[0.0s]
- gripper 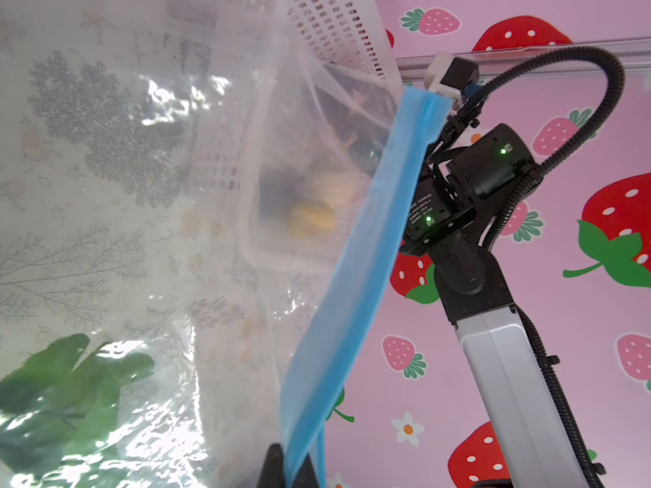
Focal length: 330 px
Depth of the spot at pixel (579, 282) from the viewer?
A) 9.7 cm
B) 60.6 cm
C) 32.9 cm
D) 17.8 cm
B)
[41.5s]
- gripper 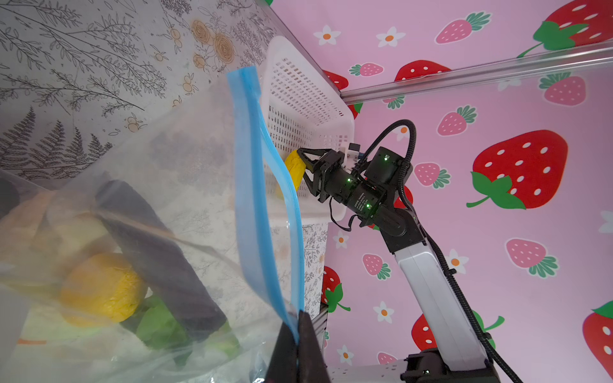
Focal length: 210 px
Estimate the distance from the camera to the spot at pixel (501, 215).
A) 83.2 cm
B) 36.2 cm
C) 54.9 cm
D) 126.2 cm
C)
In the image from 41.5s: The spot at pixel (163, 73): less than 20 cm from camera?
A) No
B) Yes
A)
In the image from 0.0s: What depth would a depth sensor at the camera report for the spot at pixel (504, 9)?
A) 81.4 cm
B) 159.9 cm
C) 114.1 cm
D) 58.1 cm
D)
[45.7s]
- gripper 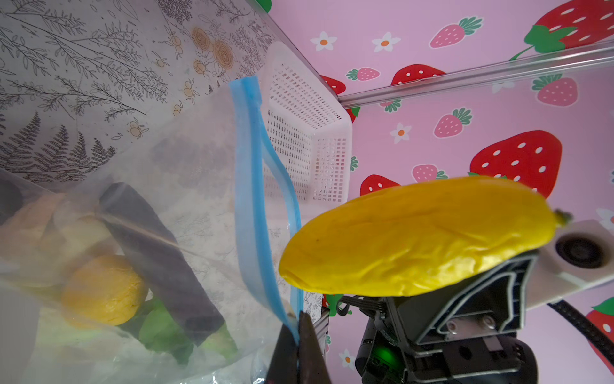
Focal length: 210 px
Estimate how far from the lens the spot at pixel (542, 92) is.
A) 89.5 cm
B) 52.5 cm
B)
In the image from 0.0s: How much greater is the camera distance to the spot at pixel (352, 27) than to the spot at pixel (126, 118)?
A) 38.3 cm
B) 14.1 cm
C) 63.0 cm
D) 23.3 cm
B)
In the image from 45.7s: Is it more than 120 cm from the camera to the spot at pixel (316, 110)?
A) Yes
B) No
B)
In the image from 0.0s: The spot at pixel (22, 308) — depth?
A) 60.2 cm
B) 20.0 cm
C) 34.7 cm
B)
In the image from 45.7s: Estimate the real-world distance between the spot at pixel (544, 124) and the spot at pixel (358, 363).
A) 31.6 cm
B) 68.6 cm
B)
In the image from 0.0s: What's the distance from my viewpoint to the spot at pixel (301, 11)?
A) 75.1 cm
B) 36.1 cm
B)
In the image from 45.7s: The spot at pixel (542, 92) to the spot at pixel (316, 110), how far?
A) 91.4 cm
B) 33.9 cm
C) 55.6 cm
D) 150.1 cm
C)
